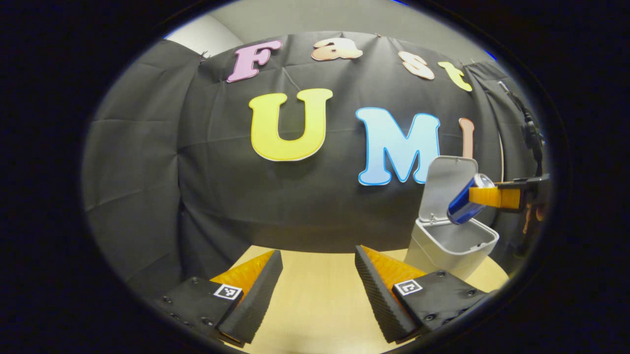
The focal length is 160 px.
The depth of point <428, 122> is 46.7 centimetres.
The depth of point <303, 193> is 59.2 centimetres.
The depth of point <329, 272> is 51.1 centimetres.
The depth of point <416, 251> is 30.3 centimetres.
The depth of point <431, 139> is 47.7 centimetres.
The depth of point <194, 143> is 58.8 centimetres.
